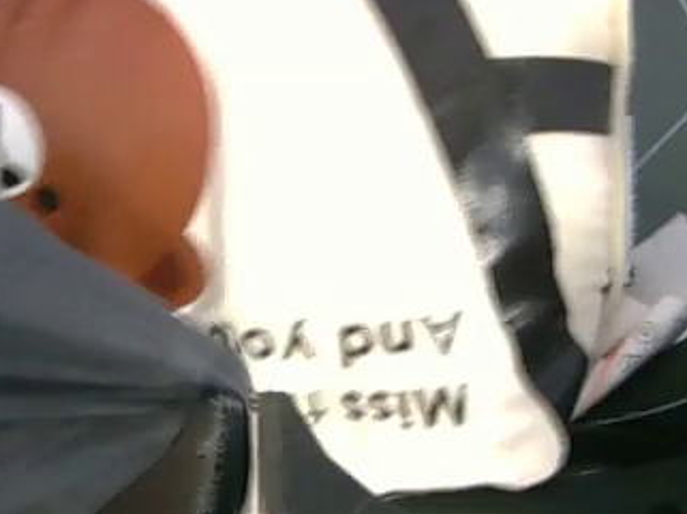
The estimated depth of the spot at (304, 234) from the camera is 18.0 centimeters.
Going straight from the spot at (536, 360) to the spot at (452, 52) covers 6.8 centimeters.
The spot at (606, 146) has a depth from the camera of 19.0 centimeters.
From the spot at (606, 146) to the spot at (615, 46) it is 2.2 centimeters.
The actual distance between the spot at (304, 234) and the spot at (309, 463) is close to 8.3 centimeters.
Of the spot at (536, 360) and the spot at (309, 463), the shallower in depth is the spot at (309, 463).
The depth of the spot at (452, 52) is 17.9 centimeters.
The spot at (615, 46) is at a depth of 18.9 centimeters.
